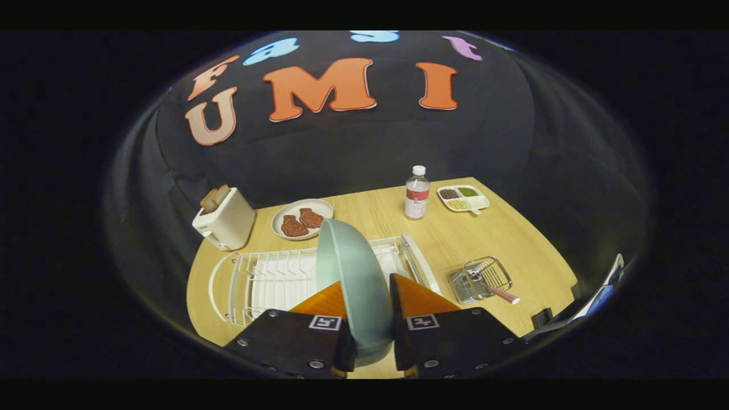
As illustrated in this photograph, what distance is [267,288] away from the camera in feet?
1.181

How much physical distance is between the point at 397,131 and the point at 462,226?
1.371 feet

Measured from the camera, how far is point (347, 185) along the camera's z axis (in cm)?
70.8

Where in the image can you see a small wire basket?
(481,278)

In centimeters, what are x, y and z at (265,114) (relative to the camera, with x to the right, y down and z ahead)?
(-34.7, -37.3, 46.9)

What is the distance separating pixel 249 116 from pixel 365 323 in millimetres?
709

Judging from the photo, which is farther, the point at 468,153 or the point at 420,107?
the point at 468,153

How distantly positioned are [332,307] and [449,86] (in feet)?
2.493

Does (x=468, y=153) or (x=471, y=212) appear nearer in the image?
(x=471, y=212)

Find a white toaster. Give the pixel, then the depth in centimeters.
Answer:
(225, 219), 40.8 centimeters

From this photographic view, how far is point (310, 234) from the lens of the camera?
19.13 inches

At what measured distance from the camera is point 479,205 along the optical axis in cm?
53.5

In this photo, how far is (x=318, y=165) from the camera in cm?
63.7

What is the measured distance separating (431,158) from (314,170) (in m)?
0.448

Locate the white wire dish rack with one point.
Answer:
(273, 279)

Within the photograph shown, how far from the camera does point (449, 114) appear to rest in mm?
554

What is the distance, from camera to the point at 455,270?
37.8 cm

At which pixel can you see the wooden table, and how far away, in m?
(512,239), 0.419 m

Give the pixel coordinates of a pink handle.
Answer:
(504, 294)

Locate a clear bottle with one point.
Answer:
(417, 193)

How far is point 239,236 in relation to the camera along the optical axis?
46.4 centimetres

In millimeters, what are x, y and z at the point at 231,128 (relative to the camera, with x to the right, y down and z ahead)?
(-496, -344, 466)

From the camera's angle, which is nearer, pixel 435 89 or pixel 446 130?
pixel 435 89
